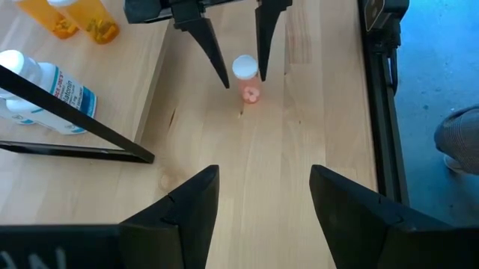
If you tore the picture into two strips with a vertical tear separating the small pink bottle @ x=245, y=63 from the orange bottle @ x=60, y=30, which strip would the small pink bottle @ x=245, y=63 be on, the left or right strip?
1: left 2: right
2
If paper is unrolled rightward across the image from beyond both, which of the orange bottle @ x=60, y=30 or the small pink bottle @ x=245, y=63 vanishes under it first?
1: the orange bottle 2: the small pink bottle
1
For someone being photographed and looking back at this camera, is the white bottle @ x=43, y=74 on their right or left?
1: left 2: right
2
